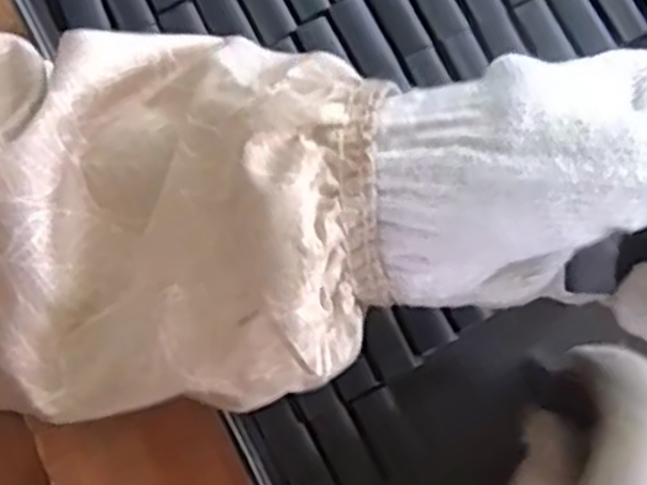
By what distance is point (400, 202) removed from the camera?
0.229m

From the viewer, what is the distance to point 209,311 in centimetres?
23.4

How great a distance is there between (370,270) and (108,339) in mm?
78

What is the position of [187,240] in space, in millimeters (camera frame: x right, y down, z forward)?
(-36, 0, 239)

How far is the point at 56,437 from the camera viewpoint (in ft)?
1.056

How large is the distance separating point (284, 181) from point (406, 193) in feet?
0.103

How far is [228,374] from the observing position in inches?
9.40

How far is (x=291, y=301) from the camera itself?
0.226 meters

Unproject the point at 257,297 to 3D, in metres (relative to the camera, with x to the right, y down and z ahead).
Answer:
(-0.017, 0.014, 0.228)

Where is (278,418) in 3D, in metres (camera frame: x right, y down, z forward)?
(-0.016, 0.061, 0.304)

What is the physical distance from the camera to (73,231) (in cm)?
26.0

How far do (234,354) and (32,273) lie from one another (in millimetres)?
62

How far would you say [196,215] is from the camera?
238mm

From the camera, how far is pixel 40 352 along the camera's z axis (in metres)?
0.256

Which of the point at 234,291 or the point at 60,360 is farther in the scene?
the point at 60,360

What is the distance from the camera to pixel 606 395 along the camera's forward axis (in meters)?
0.264

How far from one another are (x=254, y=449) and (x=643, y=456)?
126mm

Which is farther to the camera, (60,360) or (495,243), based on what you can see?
(60,360)

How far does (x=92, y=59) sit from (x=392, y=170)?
0.095 metres
